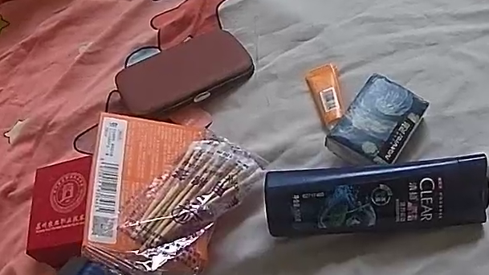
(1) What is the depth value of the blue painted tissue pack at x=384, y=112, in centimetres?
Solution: 32.8
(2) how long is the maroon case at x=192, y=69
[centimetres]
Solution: 10.7
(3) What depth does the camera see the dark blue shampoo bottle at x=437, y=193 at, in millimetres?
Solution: 282
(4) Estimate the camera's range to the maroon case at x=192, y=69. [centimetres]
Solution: 38.3
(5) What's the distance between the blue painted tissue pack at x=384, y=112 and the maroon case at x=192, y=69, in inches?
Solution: 6.2
